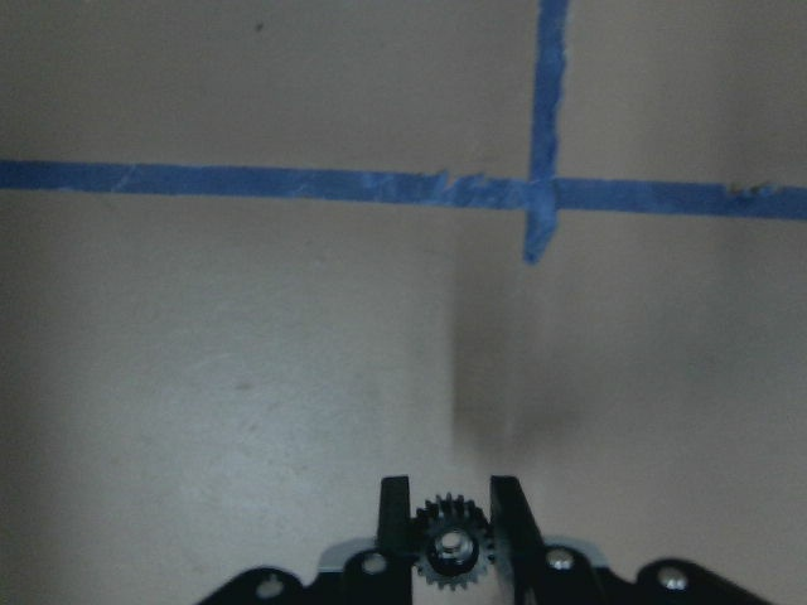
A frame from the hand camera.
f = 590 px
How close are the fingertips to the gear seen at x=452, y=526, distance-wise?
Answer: Around 0.4in, I'd say.
